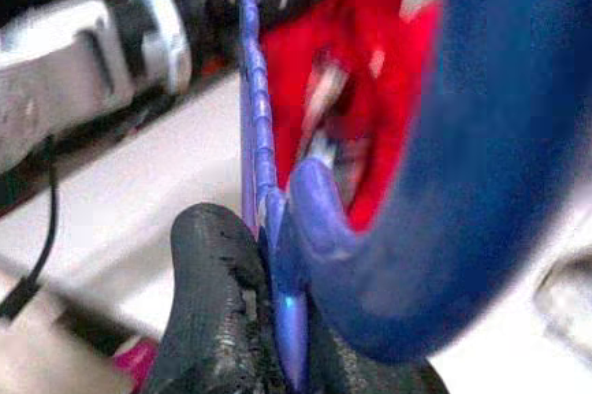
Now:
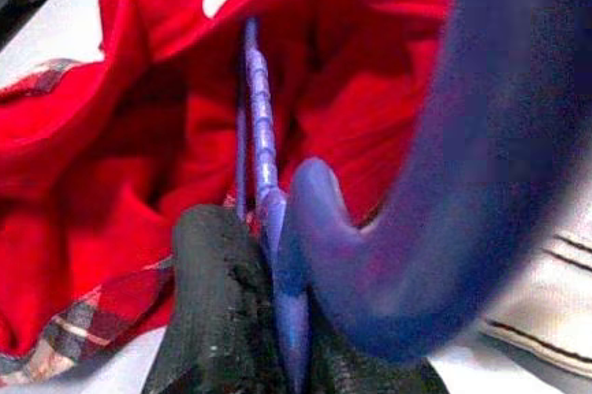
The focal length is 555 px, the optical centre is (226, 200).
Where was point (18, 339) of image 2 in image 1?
hidden
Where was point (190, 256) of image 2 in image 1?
on the gripper
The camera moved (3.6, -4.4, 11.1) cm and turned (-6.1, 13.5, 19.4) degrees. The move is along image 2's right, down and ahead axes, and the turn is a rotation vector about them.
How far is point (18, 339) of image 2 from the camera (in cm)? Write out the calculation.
Same point in image 1: hidden, so can't triangulate
Depth by eye ≈ 20.8 cm
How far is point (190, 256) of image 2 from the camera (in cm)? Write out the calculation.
Same point in image 1: it moves with the camera, so can't triangulate
Depth by eye ≈ 7.8 cm
